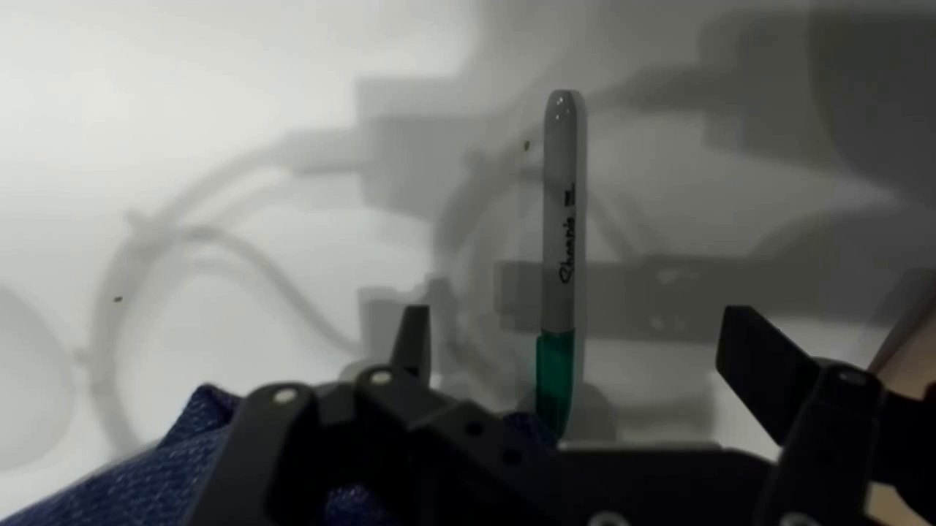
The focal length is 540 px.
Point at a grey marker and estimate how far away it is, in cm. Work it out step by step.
Position in the image: (560, 125)
Edges: (556, 333), (561, 91)
Span in pixels = √((561 − 556)² + (333 − 91)²) = 242 px
Real span ≈ 8.7 cm
Distance = focal length × real span ÷ span in pixels = 540 × 8.7 ÷ 242 = 19.4 cm
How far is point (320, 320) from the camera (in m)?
0.204
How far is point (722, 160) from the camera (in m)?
0.190
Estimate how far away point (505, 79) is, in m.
0.174
